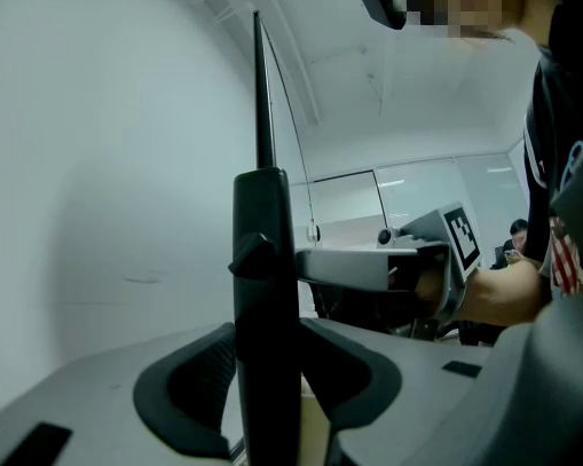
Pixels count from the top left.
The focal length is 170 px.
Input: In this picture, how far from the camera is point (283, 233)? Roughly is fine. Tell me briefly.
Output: I'd estimate 10 cm.
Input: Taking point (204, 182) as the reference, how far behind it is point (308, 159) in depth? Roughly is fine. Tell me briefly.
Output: Estimated 166 cm.
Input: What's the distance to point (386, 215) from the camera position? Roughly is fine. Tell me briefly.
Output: 192 cm, roughly.
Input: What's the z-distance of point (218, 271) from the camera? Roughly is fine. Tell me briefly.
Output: Roughly 63 cm.
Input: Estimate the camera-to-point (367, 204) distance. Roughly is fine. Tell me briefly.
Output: Looks like 218 cm.
